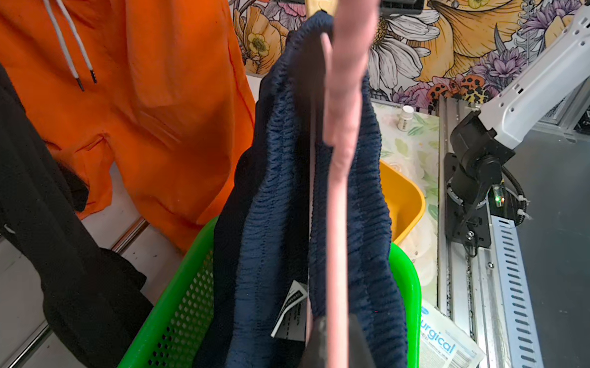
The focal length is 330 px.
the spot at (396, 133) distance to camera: 69.5 centimetres
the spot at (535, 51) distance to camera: 63.8 centimetres
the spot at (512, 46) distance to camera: 65.0 centimetres
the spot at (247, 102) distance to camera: 49.0 centimetres
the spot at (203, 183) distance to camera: 47.0 centimetres
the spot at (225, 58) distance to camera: 37.8 centimetres
